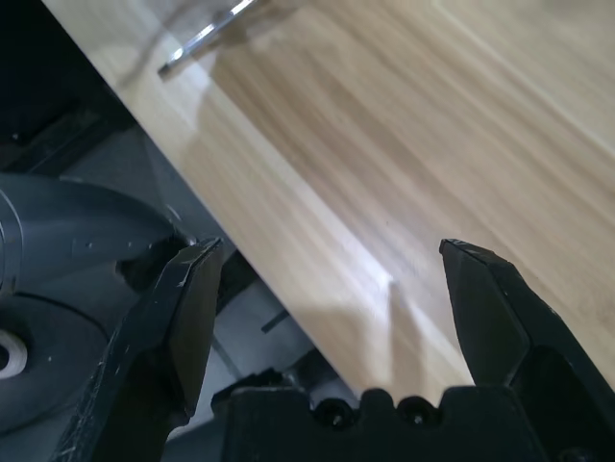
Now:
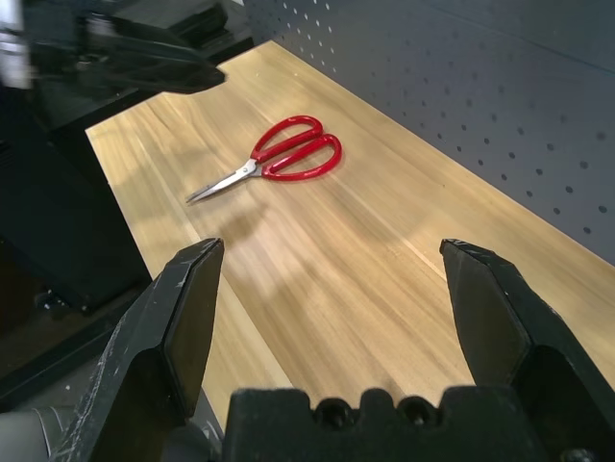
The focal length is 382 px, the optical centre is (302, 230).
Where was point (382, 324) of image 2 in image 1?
[330, 32]
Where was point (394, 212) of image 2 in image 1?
out of view
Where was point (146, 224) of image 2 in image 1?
out of view
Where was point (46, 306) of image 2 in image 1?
out of view
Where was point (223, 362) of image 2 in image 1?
[156, 87]
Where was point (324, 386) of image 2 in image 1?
[268, 97]
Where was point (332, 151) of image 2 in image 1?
out of view
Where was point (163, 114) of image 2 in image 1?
out of view
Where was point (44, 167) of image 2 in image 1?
out of view
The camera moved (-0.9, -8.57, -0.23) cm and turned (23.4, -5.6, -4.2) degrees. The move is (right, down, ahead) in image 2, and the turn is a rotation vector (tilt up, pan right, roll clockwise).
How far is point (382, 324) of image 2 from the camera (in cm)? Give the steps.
Match in image 1: (330, 32)
Lens distortion: small
With the camera's turn undone = (330, 32) rotated by (-23.4, 5.6, 4.2) degrees = (371, 206)
Shift in y = 206 - 324 = -118 px
Pixels from centre = 206 - 230 = -24 px
Depth = (focal length × move down - pixels from centre × move ahead) / shift = (382 × (-8.57) - (-24) × (-0.23)) / (-118) = (-3273.74 - 5.52) / (-118) = -3279.26 / (-118) = 27.8 cm
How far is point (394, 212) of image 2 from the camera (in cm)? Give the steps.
Match in image 1: out of view, so can't triangulate
Depth by eye ≈ 33.4 cm
